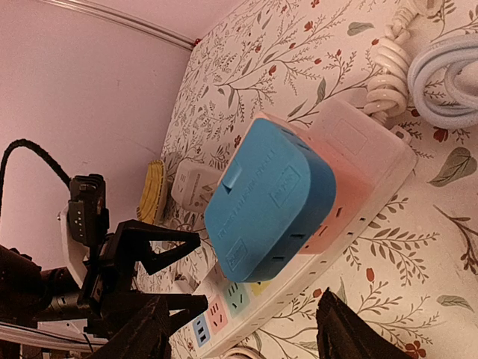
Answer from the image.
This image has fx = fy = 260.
### Distance the end effector must still advance to come level with the white power strip at x=241, y=307?
(1) 37 millimetres (2) 76 millimetres
(2) 76 millimetres

